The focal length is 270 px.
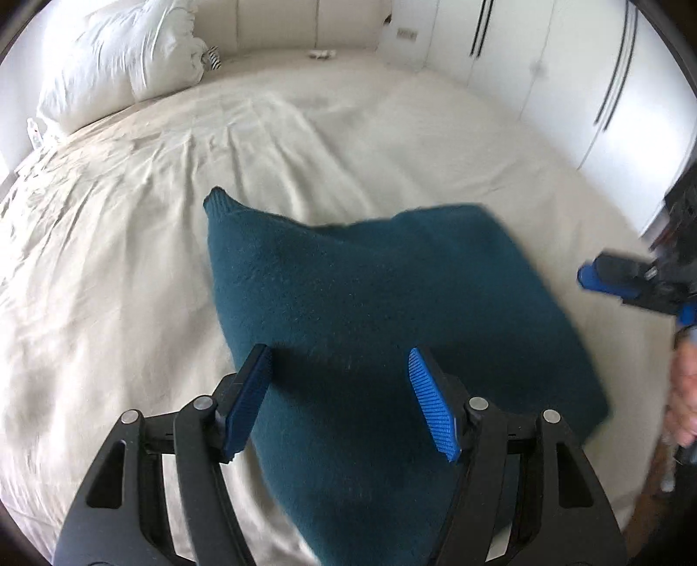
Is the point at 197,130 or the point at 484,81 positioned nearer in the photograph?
the point at 197,130

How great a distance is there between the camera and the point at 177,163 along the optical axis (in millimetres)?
310

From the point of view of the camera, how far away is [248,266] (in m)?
0.159

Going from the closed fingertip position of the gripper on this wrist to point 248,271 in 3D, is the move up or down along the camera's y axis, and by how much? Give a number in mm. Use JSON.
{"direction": "up", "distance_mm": 40}

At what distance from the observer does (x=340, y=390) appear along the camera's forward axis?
12.5 centimetres

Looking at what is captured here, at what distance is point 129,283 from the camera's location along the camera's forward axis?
0.190 meters

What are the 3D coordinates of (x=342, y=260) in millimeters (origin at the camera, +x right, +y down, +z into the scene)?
(0, -12, 172)

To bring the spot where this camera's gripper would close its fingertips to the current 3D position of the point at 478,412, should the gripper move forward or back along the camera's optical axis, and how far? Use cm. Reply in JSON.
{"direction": "back", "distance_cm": 6.0}

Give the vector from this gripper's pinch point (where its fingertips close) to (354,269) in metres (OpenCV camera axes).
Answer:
(0.008, -0.042, 0.038)

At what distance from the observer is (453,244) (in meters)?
0.225

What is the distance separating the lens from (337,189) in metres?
0.286

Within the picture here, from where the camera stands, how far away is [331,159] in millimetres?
325

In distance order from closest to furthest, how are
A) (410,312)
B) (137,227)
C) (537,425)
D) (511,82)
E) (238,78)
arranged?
(537,425) < (410,312) < (137,227) < (238,78) < (511,82)

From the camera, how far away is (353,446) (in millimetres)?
111

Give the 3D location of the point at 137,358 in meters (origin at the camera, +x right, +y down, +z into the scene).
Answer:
(-0.157, 0.060, 0.155)

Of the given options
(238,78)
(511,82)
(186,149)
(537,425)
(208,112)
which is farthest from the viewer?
(511,82)

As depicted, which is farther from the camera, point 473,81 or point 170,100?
point 473,81

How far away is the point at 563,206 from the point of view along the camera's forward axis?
35.0 cm

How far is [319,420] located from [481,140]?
575mm

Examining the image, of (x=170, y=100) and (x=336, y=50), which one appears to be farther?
(x=336, y=50)

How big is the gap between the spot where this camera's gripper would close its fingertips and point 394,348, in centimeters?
3.2

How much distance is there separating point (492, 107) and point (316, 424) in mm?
1100

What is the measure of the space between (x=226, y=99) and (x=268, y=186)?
1.458ft

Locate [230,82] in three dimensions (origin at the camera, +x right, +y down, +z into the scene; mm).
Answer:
(-353, -629, 628)

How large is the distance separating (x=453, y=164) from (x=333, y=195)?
0.212 meters

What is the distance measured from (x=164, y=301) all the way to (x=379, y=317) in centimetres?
17.2

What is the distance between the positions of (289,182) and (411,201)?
0.139 meters
